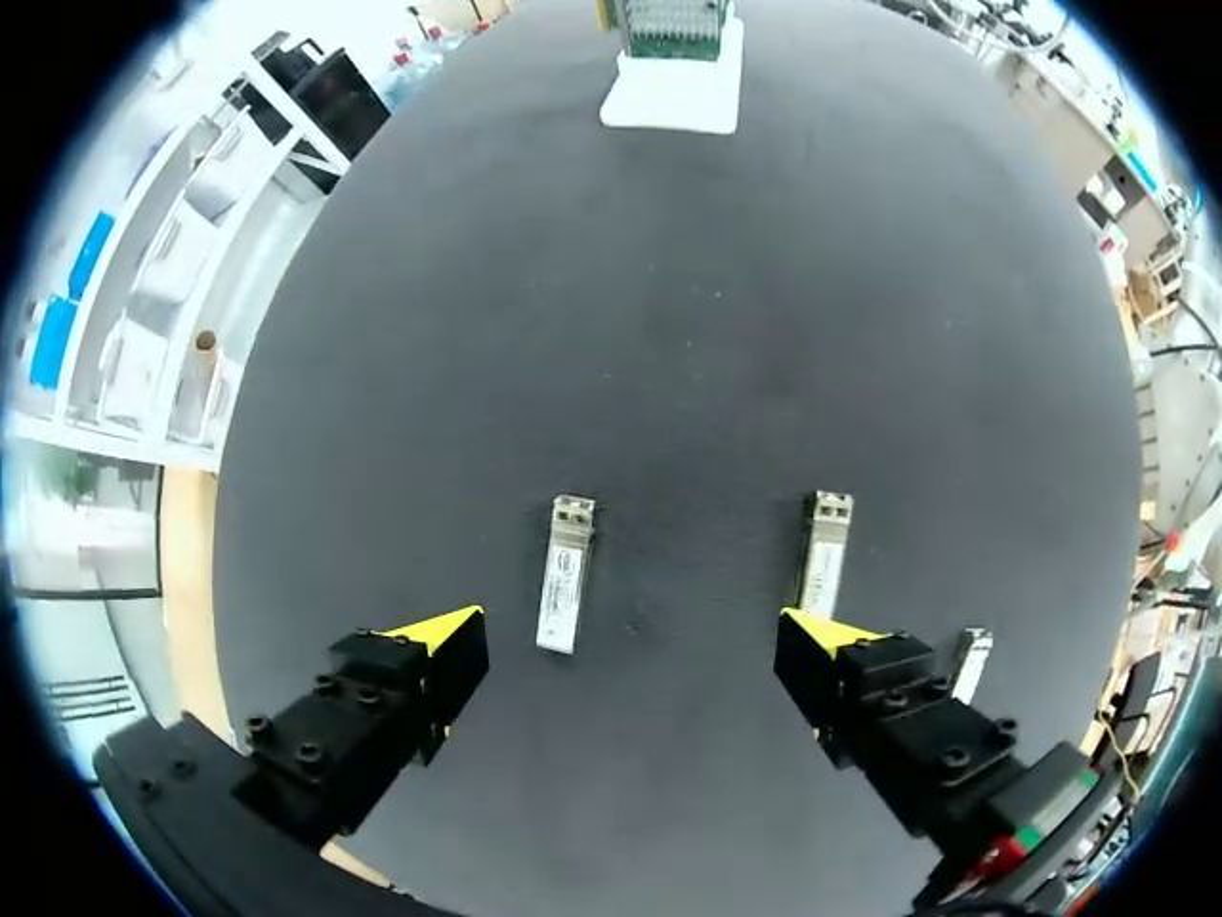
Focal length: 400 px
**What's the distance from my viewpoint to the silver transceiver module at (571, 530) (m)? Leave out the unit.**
0.137

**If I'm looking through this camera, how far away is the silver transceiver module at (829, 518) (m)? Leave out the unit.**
0.126

